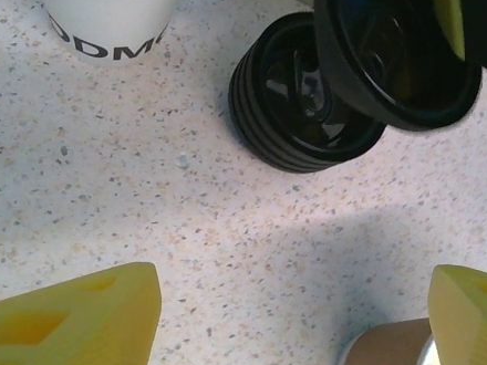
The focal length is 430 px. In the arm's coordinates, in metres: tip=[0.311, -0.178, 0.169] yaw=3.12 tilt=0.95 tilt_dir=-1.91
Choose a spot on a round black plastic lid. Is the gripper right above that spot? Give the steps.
Round black plastic lid: at (393, 29)
Where the gripper would land: (174, 302)
Error right in the image ≈ 0.074 m
Error up in the image ≈ 0.123 m
Image right, in the arm's axes = (cos(yaw), sin(yaw)) = (cos(3.12), sin(3.12)) = (-1.000, 0.022)
Image up, in the arm's axes = (-sin(yaw), cos(yaw)) = (-0.022, -1.000)
Move = error right × image right + error up × image up = 0.074 × (-1.000, 0.022) + 0.123 × (-0.022, -1.000) = (-0.077, -0.121) m
New position = tip + move = (0.311, -0.178) + (-0.077, -0.121) = (0.234, -0.299) m
Distance to move = √((-0.077)² + (-0.121)²) = 0.143 m
Lined up (within 0.02 m)? 0.143 ≥ 0.02, so no
